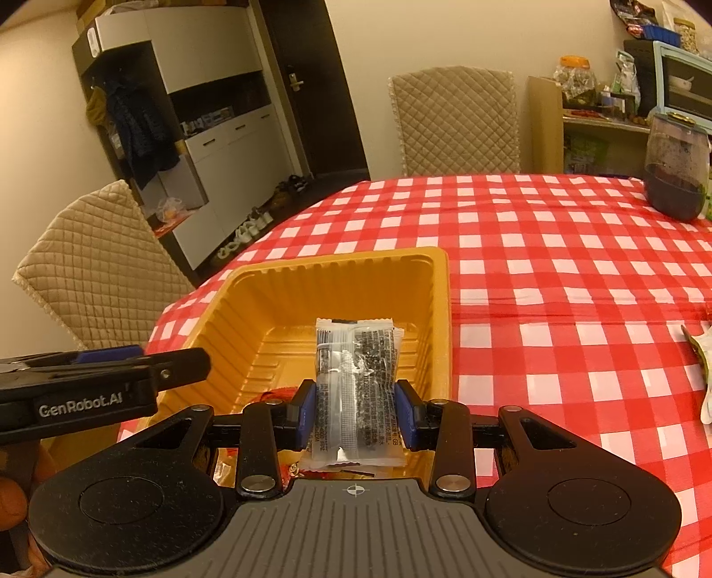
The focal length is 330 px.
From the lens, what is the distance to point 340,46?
1.05 metres

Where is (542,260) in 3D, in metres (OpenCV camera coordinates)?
(0.212, -0.053, 0.333)

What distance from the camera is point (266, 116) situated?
2554 mm

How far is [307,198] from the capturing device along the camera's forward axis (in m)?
2.80

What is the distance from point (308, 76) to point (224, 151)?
1.16m

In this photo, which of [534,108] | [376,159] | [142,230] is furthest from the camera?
[376,159]

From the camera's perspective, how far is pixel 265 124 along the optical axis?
2558 mm

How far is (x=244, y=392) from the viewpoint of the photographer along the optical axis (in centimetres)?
28.7

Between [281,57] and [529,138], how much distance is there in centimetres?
256.5

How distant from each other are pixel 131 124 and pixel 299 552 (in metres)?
2.29

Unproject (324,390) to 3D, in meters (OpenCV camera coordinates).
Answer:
(-0.013, 0.035, 0.137)

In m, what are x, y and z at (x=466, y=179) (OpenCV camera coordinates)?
(0.199, -0.230, 0.546)

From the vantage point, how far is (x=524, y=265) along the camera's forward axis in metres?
0.33

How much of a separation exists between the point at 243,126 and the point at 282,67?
84.6 centimetres

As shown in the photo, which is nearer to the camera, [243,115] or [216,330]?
[216,330]

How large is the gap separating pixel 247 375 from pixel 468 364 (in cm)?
20.2

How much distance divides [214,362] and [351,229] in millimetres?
290

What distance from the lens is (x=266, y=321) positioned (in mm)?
341

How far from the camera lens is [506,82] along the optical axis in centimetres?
82.6

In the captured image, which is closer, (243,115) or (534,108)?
(534,108)

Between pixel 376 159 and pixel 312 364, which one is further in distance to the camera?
pixel 376 159

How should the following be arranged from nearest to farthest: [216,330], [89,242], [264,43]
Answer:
[216,330] → [89,242] → [264,43]

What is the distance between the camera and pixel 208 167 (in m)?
2.02
